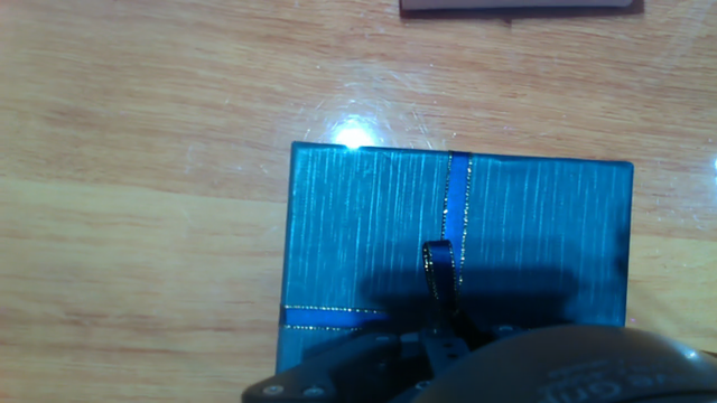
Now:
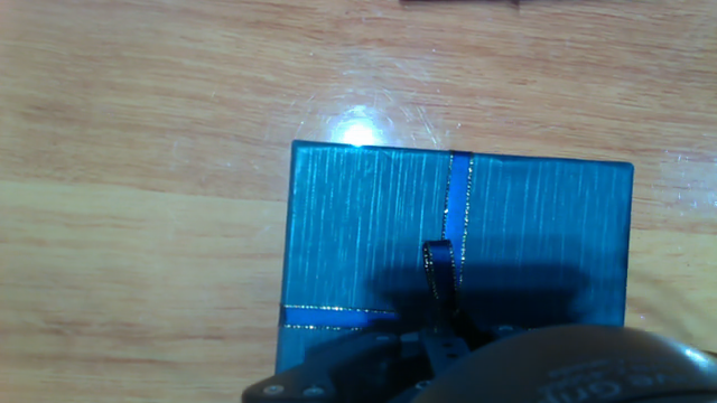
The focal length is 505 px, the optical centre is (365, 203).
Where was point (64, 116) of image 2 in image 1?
[85, 121]
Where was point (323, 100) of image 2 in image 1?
[328, 109]
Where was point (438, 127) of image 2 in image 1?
[435, 135]
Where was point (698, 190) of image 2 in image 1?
[674, 198]
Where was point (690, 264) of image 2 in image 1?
[666, 266]
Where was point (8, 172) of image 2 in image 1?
[31, 173]
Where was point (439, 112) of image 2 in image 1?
[436, 122]
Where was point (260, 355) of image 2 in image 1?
[268, 346]
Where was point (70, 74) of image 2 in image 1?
[91, 82]
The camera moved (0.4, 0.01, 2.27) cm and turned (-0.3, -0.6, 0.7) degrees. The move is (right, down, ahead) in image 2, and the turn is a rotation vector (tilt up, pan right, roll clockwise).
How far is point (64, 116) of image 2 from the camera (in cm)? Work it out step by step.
In image 1: (85, 121)
Lens distortion: small
Corrected for the turn = (85, 121) rotated by (0.3, 0.6, -0.7) degrees = (91, 122)
Disparity in x = 91 - 64 = 27 px
Pixels from centre = 91 - 365 = -274 px
Depth = (focal length * move right - pixels from centre * move ahead) / disparity = (505 * 0.4 - (-274) * 2.27) / 27 = (202 - (-621.98)) / 27 = 823.98 / 27 = 30.5 cm
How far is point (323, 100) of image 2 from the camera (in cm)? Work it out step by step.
In image 1: (328, 109)
Lens distortion: small
Corrected for the turn = (328, 109) rotated by (0.3, 0.6, -0.7) degrees = (332, 107)
Disparity in x = 332 - 323 = 9 px, too small to triangulate
Depth: about 30.6 cm
